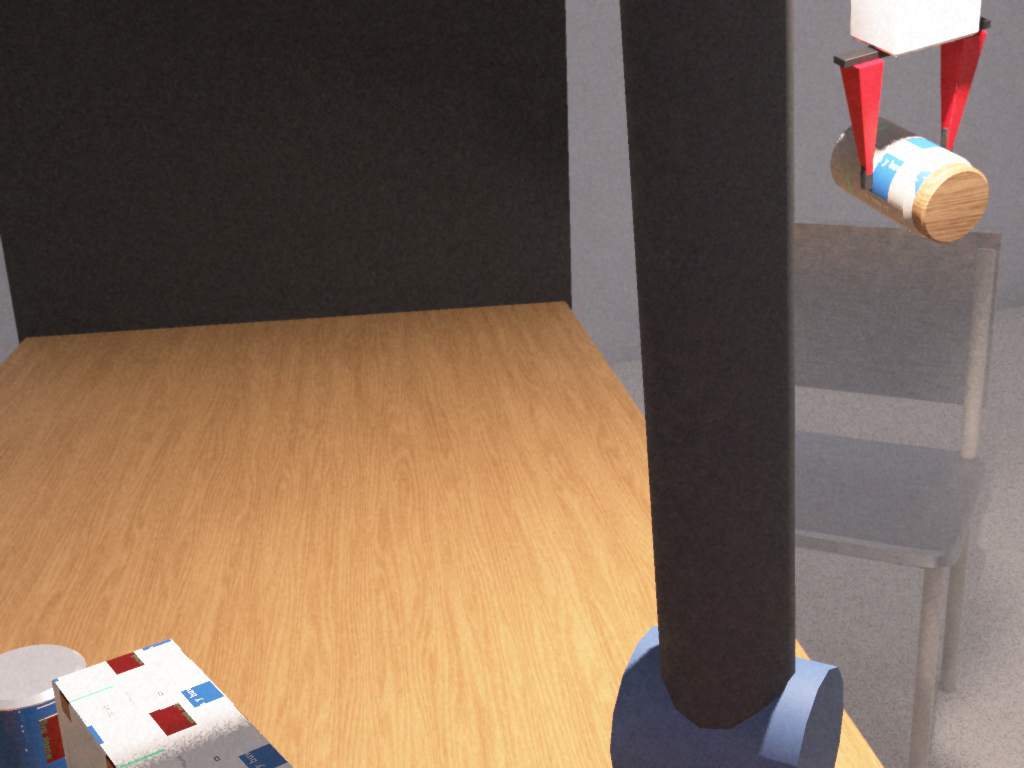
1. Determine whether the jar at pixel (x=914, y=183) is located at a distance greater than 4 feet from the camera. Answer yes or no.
no
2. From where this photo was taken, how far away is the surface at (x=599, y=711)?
Close to 2.9 feet.
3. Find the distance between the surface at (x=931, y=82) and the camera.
Its depth is about 13.8 feet.
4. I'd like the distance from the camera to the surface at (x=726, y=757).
The depth is 2.2 feet.
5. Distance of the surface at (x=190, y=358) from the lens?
That's 5.9 feet.
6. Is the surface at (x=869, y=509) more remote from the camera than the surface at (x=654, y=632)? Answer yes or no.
yes
